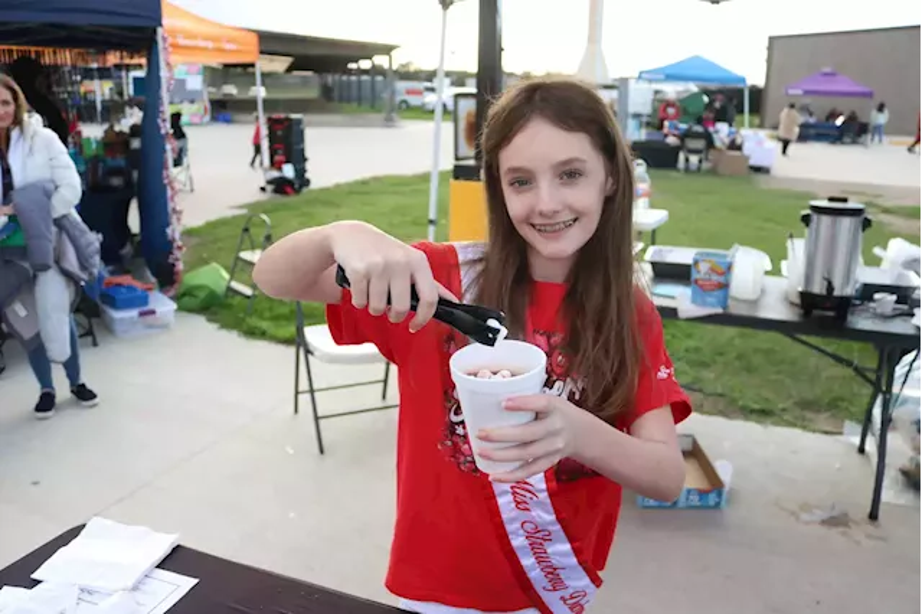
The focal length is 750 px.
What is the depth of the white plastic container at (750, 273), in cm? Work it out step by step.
Endpoints: (750, 247), (750, 301)
True span ≈ 25.5 cm
Apparent span = 301 − 247 = 54 px
Depth = focal length × true span / apparent span = 750 × 25.5 / 54 = 354.2 cm
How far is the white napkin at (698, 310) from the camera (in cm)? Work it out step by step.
Endpoints: (677, 316), (724, 308)
True span ≈ 20.8 cm
Apparent span = √((724 − 677)² + (316 − 308)²) = 48 px
Depth = focal length × true span / apparent span = 750 × 20.8 / 48 = 325.0 cm
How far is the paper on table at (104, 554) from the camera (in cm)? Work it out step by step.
Endpoints: (31, 577), (178, 535)
True span ≈ 27.9 cm
Apparent span = √((178 − 31)² + (577 − 535)²) = 153 px
Depth = focal length × true span / apparent span = 750 × 27.9 / 153 = 136.8 cm
